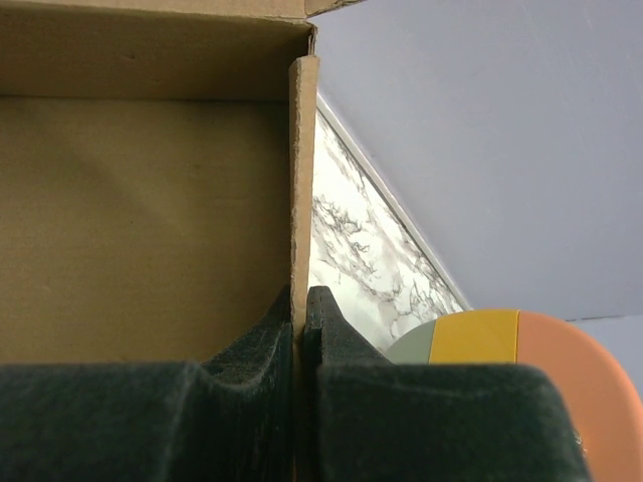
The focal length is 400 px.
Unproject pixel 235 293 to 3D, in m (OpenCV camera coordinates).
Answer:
(-0.037, 0.021, 0.165)

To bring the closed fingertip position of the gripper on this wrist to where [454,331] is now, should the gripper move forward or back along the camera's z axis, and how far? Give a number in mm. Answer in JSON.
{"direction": "forward", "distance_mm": 226}

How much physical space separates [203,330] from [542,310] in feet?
2.067

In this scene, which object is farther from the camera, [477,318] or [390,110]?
[390,110]

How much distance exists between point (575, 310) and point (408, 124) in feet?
1.312

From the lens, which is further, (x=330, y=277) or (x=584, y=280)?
(x=584, y=280)

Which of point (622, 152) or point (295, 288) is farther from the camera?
point (622, 152)

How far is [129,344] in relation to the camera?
0.534 feet

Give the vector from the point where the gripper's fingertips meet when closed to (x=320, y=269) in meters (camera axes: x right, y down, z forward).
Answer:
(0.004, 0.011, 0.284)

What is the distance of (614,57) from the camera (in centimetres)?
37.5

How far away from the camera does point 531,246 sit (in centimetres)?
56.3

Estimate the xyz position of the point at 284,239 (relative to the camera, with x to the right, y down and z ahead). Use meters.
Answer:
(-0.016, -0.001, 0.168)

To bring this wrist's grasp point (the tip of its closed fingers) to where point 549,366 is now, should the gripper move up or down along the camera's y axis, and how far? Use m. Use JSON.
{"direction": "down", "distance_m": 0.077}

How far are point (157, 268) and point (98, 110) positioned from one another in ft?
0.228

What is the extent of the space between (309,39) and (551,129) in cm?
42.6

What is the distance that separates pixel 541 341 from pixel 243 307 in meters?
0.267

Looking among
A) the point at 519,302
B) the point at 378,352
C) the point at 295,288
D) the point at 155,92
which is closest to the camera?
the point at 378,352

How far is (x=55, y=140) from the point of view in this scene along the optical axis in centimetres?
15.9

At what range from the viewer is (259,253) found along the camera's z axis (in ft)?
0.545

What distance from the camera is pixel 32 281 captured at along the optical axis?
0.519 ft

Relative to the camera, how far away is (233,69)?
0.137 m

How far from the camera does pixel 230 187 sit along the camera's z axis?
0.545 feet

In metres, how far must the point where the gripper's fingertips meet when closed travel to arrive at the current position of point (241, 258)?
0.034

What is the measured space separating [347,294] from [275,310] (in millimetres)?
348

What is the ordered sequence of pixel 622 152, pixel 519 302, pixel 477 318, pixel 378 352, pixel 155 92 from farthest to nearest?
pixel 519 302 → pixel 622 152 → pixel 477 318 → pixel 155 92 → pixel 378 352

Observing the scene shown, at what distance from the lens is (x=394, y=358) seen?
0.405 metres

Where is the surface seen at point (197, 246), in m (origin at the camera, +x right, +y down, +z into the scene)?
(-0.052, 0.002, 0.164)
